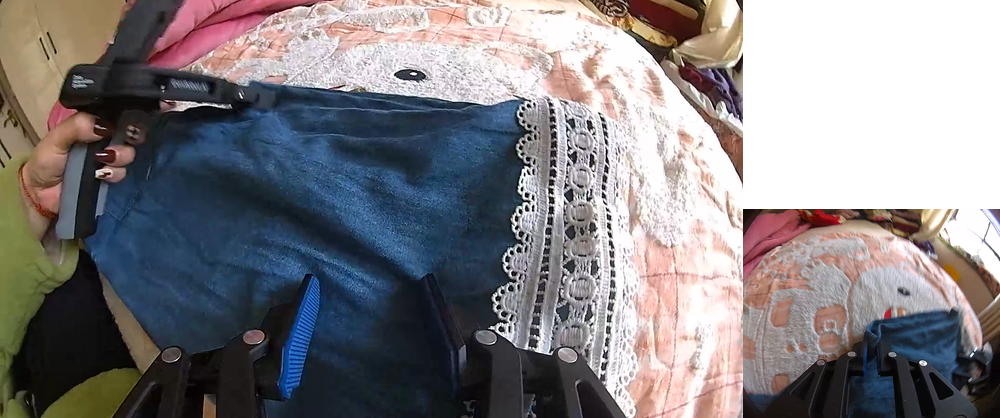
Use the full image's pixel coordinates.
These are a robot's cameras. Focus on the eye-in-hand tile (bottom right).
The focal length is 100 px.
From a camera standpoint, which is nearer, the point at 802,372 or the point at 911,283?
the point at 802,372

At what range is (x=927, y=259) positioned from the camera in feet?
1.30

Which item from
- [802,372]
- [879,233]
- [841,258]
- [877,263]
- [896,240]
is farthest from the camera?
[879,233]

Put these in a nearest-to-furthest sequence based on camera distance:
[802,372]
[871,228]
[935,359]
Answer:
1. [802,372]
2. [935,359]
3. [871,228]

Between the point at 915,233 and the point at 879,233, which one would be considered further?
the point at 915,233

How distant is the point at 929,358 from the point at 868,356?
8.7 centimetres

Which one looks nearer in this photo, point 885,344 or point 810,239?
point 885,344

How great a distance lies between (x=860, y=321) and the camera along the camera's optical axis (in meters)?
0.14

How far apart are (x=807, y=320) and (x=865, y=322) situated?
0.09 metres

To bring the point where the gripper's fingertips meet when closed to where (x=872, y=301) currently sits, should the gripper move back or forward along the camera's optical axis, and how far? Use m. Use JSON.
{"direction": "forward", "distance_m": 0.034}

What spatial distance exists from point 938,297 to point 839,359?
0.27m

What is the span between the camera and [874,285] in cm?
18.7

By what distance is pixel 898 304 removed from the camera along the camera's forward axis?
0.18m

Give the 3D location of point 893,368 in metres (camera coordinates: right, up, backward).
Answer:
(0.016, -0.042, -0.062)

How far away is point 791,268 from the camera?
16.1 centimetres

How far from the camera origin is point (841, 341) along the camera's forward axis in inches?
4.69

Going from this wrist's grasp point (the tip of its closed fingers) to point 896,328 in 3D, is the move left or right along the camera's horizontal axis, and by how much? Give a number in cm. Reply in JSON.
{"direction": "right", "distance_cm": 3.4}

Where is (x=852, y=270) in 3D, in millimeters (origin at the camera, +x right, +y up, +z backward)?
(-39, 89, -199)

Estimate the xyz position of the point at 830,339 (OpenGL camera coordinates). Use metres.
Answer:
(-0.053, -0.036, -0.116)

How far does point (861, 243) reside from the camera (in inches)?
11.96

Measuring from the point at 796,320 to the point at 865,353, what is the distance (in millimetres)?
114

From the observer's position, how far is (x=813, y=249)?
238 millimetres

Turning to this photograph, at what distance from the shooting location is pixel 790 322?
0.11 meters

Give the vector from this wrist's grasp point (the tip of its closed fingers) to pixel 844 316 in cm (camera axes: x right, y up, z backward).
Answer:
(-3.8, 2.7, -0.7)

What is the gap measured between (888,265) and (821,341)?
243 millimetres

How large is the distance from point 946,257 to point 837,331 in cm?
181.1

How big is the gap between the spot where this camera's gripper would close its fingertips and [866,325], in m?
0.02
